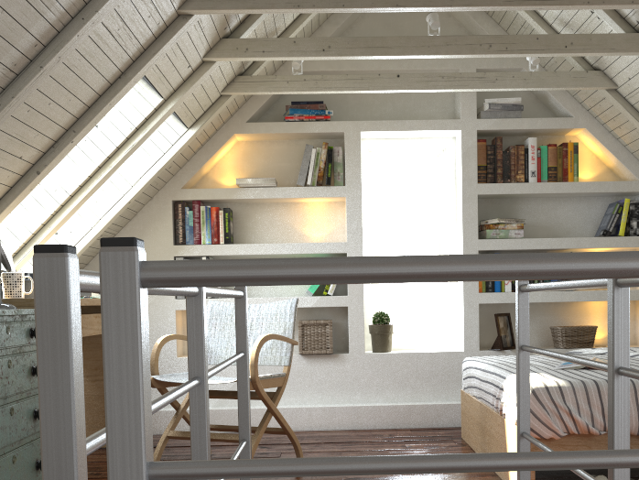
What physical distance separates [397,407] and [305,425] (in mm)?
564

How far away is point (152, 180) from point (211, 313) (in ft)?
2.88

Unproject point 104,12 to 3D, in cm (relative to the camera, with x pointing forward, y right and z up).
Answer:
(268, -67, 70)

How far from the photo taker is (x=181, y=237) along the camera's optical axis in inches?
193

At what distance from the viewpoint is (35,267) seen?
74 centimetres

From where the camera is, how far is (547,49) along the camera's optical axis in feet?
12.4

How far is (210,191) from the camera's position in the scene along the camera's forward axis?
4.90 meters

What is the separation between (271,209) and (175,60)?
1.66m

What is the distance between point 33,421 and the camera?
2.79 m

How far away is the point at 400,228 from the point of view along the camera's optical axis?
5.23 meters

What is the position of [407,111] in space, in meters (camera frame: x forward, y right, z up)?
(5.13, 0.55, 0.79)

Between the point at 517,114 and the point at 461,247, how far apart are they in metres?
0.86

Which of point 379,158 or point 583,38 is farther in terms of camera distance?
point 379,158

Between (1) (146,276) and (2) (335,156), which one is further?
(2) (335,156)

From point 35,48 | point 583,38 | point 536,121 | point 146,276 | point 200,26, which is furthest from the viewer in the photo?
point 536,121

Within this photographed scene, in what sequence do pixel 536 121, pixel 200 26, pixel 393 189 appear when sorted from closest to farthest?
1. pixel 200 26
2. pixel 536 121
3. pixel 393 189

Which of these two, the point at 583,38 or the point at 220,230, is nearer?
the point at 583,38

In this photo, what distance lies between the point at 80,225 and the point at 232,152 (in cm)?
113

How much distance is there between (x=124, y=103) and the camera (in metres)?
3.80

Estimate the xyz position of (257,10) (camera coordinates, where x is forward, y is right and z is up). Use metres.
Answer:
(3.21, -0.23, 0.86)

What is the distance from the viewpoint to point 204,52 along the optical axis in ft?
12.4

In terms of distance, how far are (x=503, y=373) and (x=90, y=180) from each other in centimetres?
207

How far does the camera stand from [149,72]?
3.45 metres
